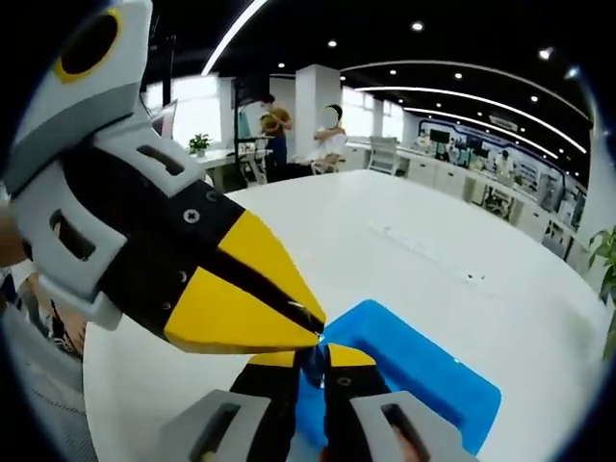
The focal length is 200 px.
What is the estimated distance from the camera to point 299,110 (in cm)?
329.9

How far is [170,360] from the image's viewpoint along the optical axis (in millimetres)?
158

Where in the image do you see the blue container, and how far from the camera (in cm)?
(423, 380), 14.0 cm

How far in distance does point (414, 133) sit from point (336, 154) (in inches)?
192.41

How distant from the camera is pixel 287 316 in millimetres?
69

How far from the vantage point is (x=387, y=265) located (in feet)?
1.040

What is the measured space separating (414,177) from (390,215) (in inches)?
87.57

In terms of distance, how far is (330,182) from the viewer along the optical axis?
0.746m

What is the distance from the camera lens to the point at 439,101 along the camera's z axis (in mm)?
3452

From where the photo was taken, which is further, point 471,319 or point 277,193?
point 277,193

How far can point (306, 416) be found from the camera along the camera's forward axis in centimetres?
12.6

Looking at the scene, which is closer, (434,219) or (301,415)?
(301,415)

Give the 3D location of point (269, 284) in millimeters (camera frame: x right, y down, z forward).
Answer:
(-14, 13, 64)

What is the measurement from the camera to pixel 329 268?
1.022ft

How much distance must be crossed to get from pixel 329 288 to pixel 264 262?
220mm

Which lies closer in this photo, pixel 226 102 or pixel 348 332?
pixel 348 332

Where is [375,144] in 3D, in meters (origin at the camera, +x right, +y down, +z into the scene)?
(0.919, -1.419, 2.542)

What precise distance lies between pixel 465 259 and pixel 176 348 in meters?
0.502
